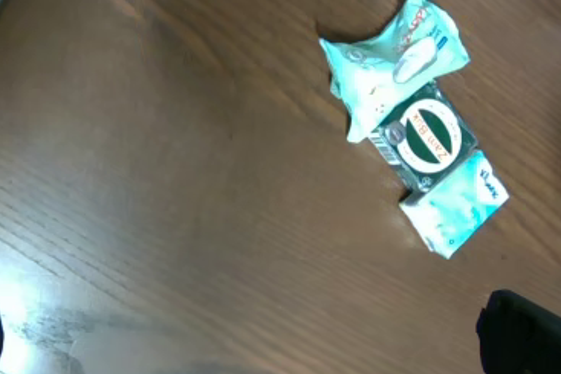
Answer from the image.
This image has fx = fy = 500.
Input: what's the forward distance to the teal packet seen at (382, 66) from the fingertips along the gripper's axis
Output: 269mm
Input: Based on this wrist cam shot, is the teal packet seen at (382, 66) left of where the TCP is now? Reply YES or NO.
Output: NO
